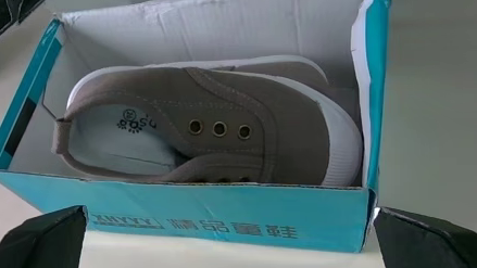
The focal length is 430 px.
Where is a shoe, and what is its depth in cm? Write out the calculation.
Location: (259, 120)
Opposite edges: (65, 116), (354, 122)
Span in pixels = √((354 − 65)² + (122 − 116)²) = 289 px
Physical span ≈ 15.7 cm
Distance from the camera = focal length × physical span / span in pixels = 430 × 15.7 / 289 = 23.4 cm
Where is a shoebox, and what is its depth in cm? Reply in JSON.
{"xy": [315, 3], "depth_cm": 24.4}
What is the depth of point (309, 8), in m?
0.247
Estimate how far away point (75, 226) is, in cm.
9.7
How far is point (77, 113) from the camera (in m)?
0.235
